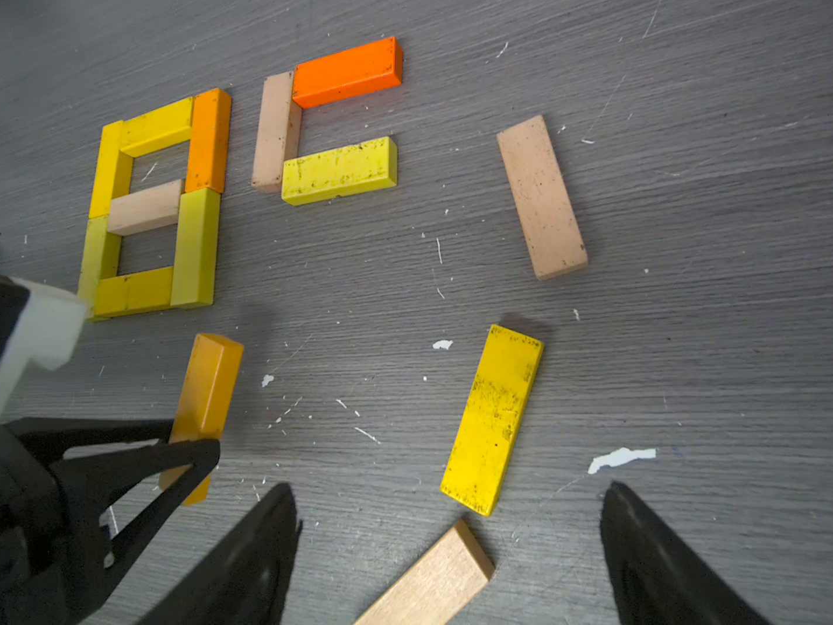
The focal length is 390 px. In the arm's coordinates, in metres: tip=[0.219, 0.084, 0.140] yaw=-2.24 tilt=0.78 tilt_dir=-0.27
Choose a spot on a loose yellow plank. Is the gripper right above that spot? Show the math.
Loose yellow plank: at (493, 416)
Where the gripper would land: (548, 434)
Gap right in the image: about -0.027 m
Gap up in the image: about 0.009 m
Image right, in the arm's axes = (cos(yaw), sin(yaw)) = (cos(-2.24), sin(-2.24)) = (-0.620, -0.784)
Image up, in the arm's axes = (-sin(yaw), cos(yaw)) = (0.784, -0.620)
Move = gap right * image right + gap up * image up = -0.027 * (-0.620, -0.784) + 0.009 * (0.784, -0.620) = (0.024, 0.016) m
New position = tip + move = (0.219, 0.084) + (0.024, 0.016) = (0.243, 0.100) m
Distance to move = sqrt(0.024^2 + 0.016^2) = 0.029 m
Lined up (within 0.02 m)? 0.029 >= 0.02, so no
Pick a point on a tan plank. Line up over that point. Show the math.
Tan plank: at (438, 579)
Where the gripper would land: (548, 434)
Gap right in the image: about -0.061 m
Gap up in the image: about -0.070 m
Image right, in the arm's axes = (cos(yaw), sin(yaw)) = (cos(-2.24), sin(-2.24)) = (-0.620, -0.784)
Image up, in the arm's axes = (-sin(yaw), cos(yaw)) = (0.784, -0.620)
Move = gap right * image right + gap up * image up = -0.061 * (-0.620, -0.784) + (-0.070) * (0.784, -0.620) = (-0.017, 0.091) m
New position = tip + move = (0.219, 0.084) + (-0.017, 0.091) = (0.202, 0.175) m
Distance to move = sqrt((-0.017)^2 + 0.091^2) = 0.093 m
Lined up before moving (within 0.02 m)? 0.093 >= 0.02, so no
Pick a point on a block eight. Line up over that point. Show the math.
Block eight: at (200, 246)
Where the gripper would land: (548, 434)
Gap right in the image: about -0.267 m
Gap up in the image: about 0.125 m
Image right, in the arm's axes = (cos(yaw), sin(yaw)) = (cos(-2.24), sin(-2.24)) = (-0.620, -0.784)
Image up, in the arm's axes = (-sin(yaw), cos(yaw)) = (0.784, -0.620)
Move = gap right * image right + gap up * image up = -0.267 * (-0.620, -0.784) + 0.125 * (0.784, -0.620) = (0.264, 0.132) m
New position = tip + move = (0.219, 0.084) + (0.264, 0.132) = (0.483, 0.216) m
Distance to move = sqrt(0.264^2 + 0.132^2) = 0.295 m
Lined up before moving (within 0.02 m)? 0.295 >= 0.02, so no
